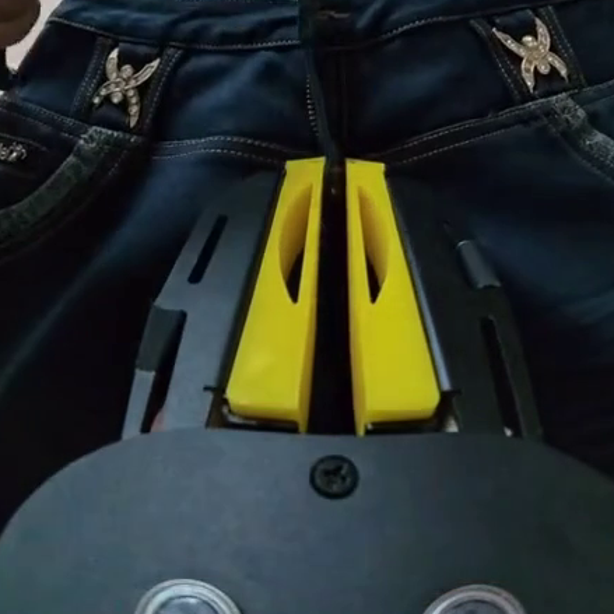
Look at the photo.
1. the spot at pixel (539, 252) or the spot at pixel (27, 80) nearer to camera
The spot at pixel (539, 252) is the nearer one.
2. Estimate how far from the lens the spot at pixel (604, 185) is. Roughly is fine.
That's 0.17 metres.
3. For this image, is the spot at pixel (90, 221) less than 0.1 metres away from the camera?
No.
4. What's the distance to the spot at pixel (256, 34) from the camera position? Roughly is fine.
It's roughly 0.20 metres from the lens.
